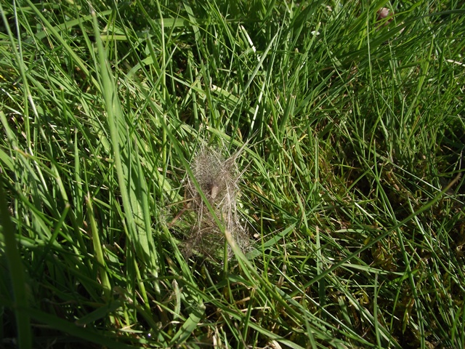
> From this vantage point, how far off is the clump of animal fur? Answer in a sentence.
From the viewpoint of this photo, the clump of animal fur is 40.1 cm away.
